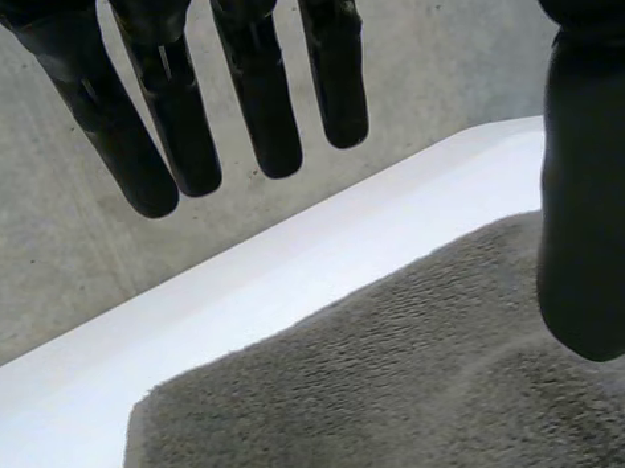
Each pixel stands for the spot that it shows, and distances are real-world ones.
the point at column 327, row 249–the point at column 9, row 276 distance: 340 mm
depth margin the point at column 215, row 119 over the point at column 327, row 249: 147 mm
farther from camera (the point at column 278, row 198 vs the point at column 3, row 183): the point at column 278, row 198
